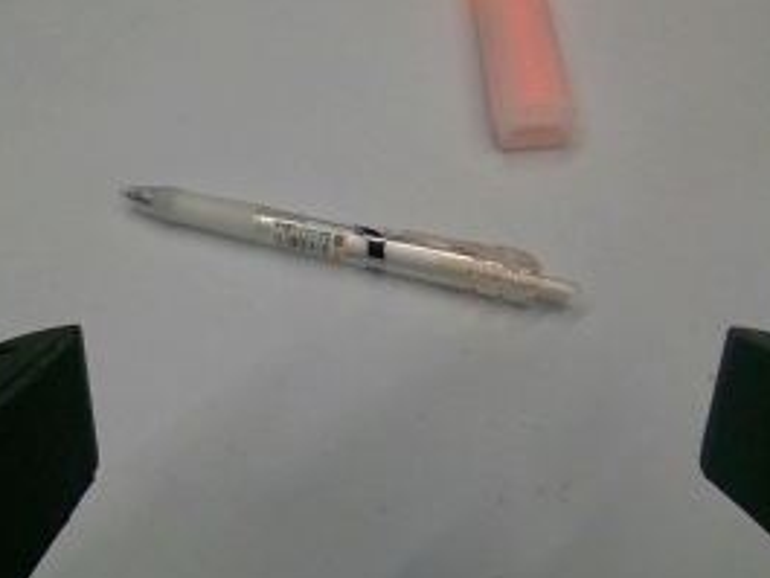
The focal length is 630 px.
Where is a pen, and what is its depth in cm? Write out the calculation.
Position in the image: (347, 245)
Edges: (125, 198), (572, 287)
Apparent size = sqrt((572 - 125)^2 + (287 - 198)^2) = 456 px
Real size: about 14.8 cm
Depth = focal length * real size / apparent size = 630 * 14.8 / 456 = 20.4 cm
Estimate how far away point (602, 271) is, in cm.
18.2
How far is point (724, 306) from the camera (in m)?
0.17
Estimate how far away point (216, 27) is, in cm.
27.2
